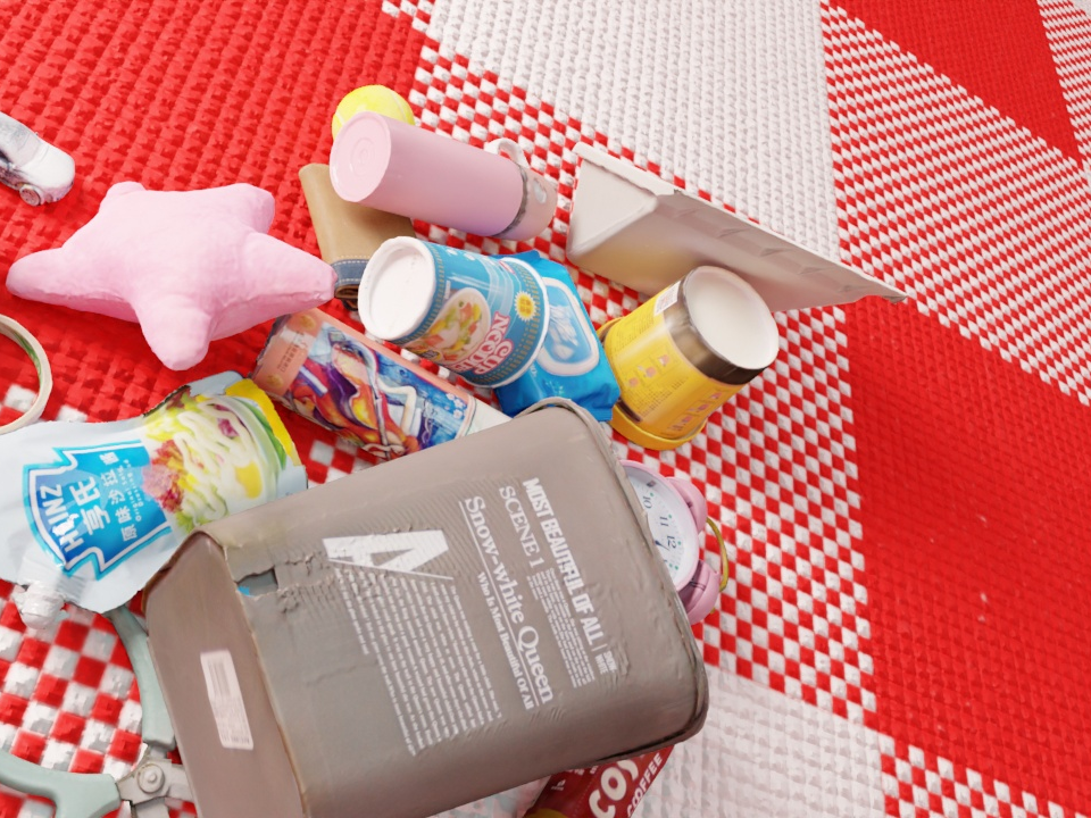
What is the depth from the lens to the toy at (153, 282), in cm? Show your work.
Edges: (6, 284), (334, 276)
True size across the view ≈ 20.8 cm
Size in the image = sqrt((334 - 6)^2 + (284 - 276)^2) = 328 px
Focal length ≈ 1040 px
Depth = focal length * true size / size in the image = 1040 * 20.8 / 328 = 66.0 cm
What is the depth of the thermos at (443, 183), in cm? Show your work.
Edges: (332, 145), (553, 215)
True size across the view ≈ 17.9 cm
Size in the image = sqrt((553 - 332)^2 + (215 - 145)^2) = 232 px
Depth = focal length * true size / size in the image = 1040 * 17.9 / 232 = 80.2 cm
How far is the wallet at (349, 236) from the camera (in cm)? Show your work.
Edges: (301, 168), (387, 239)
True size across the view ≈ 8.5 cm
Size in the image = sqrt((387 - 301)^2 + (239 - 168)^2) = 112 px
Depth = focal length * true size / size in the image = 1040 * 8.5 / 112 = 78.9 cm
